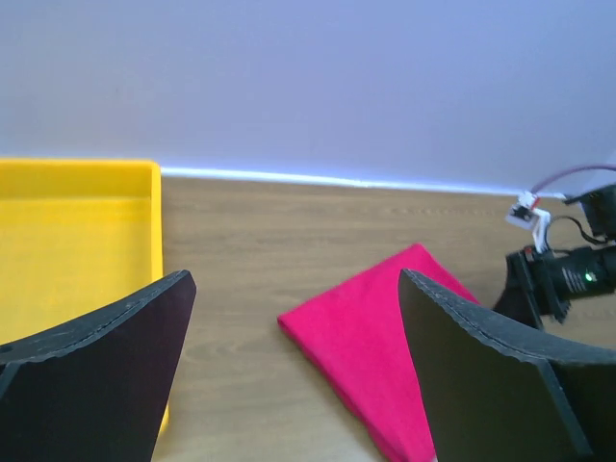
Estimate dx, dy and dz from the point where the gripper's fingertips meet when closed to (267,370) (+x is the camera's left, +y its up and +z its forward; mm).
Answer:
(44, -137, 280)

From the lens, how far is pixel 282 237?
1.893 feet

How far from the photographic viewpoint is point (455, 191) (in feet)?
2.548

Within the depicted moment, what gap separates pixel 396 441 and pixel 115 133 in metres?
0.567

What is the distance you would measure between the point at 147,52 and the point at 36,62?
14.0 cm

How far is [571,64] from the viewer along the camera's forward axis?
638mm

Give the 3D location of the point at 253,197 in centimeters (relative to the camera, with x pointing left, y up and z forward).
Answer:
(9.4, 6.4, 62.3)

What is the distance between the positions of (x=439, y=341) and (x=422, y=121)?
24.58 inches

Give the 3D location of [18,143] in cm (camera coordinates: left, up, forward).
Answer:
(43.6, 13.8, 55.7)

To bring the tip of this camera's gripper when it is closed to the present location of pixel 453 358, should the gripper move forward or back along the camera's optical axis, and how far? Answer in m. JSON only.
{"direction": "back", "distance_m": 0.052}

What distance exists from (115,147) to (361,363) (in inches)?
19.32

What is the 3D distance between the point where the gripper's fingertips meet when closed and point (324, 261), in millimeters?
414

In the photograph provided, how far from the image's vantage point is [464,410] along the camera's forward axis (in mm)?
91

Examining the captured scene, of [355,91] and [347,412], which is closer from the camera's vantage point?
[347,412]

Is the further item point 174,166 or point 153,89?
point 174,166

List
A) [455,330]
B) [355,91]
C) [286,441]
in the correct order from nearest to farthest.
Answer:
[455,330], [286,441], [355,91]

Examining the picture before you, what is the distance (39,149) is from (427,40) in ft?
2.006

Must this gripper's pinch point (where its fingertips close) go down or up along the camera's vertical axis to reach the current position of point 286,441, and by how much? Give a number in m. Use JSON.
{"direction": "down", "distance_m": 0.194}

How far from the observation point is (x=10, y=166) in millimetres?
486

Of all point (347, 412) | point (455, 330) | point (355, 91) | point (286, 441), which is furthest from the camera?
point (355, 91)

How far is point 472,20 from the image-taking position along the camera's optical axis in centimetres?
55.2

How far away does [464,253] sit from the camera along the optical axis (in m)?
0.648

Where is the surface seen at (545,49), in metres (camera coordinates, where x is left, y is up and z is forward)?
(-0.383, 0.305, 0.608)

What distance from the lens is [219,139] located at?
2.009 feet

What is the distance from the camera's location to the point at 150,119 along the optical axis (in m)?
0.568

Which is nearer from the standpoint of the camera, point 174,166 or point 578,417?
point 578,417

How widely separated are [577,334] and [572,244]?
239mm
